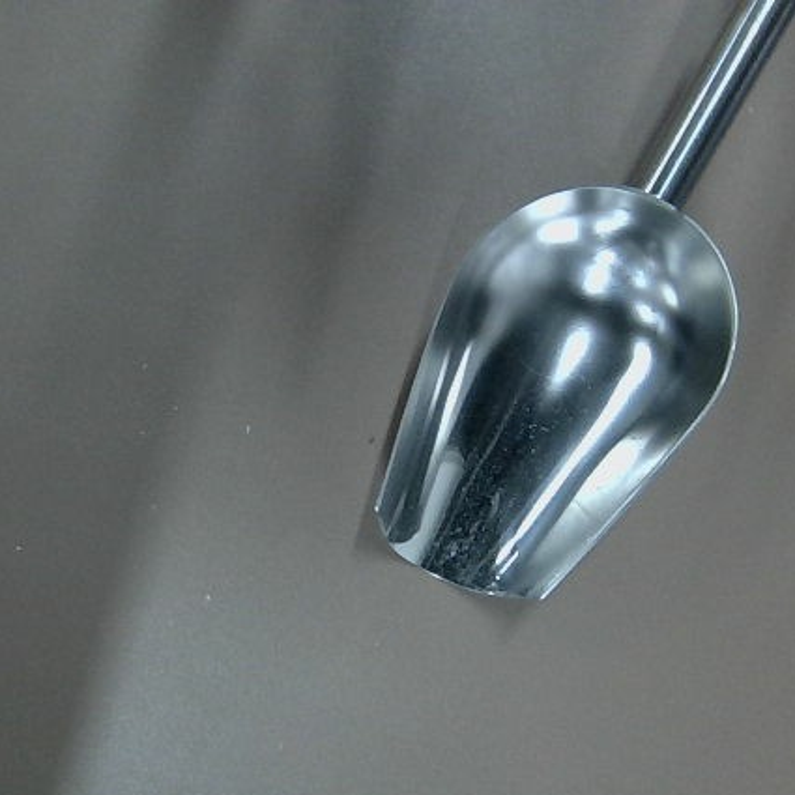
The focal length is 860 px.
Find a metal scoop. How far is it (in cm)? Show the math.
Position in the image: (578, 350)
Edges: (516, 212), (725, 379)
Apparent size = √((725 − 516)² + (379 − 212)²) = 268 px
Actual size ≈ 8.9 cm
Depth = focal length × actual size / apparent size = 860 × 8.9 / 268 = 28.6 cm
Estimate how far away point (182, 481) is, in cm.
31.6
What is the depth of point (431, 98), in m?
0.318
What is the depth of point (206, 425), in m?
0.316
